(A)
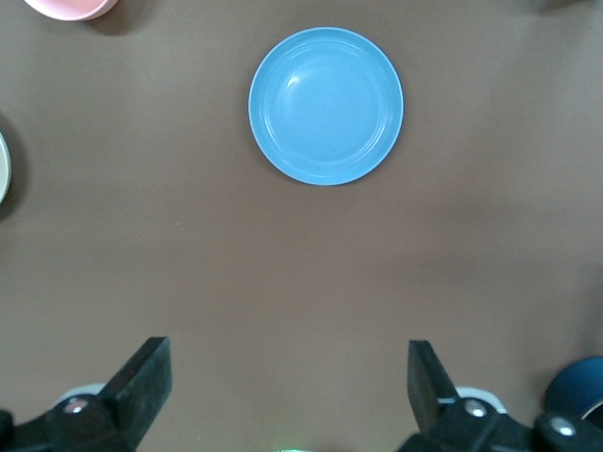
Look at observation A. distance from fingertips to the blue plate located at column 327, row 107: 419 millimeters
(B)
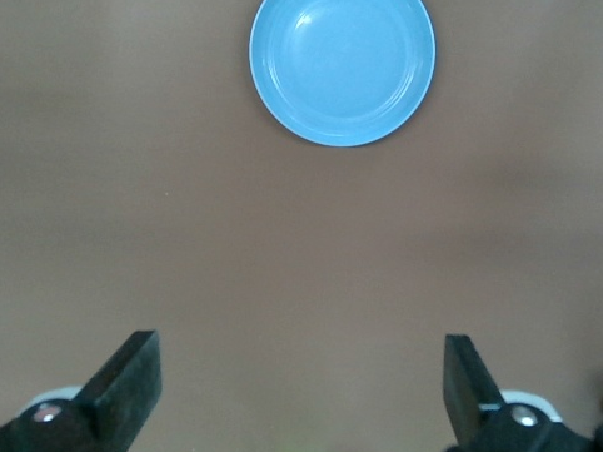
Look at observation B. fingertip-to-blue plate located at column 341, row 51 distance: 418 millimeters
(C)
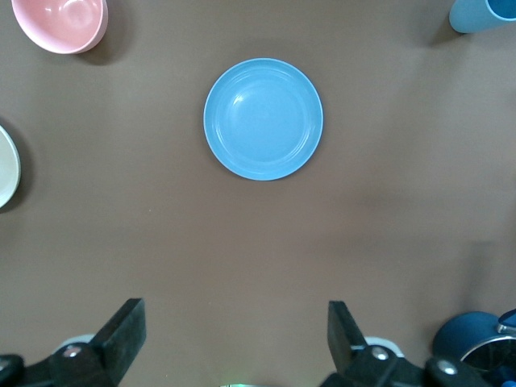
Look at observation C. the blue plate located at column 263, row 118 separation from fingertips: 419 millimeters
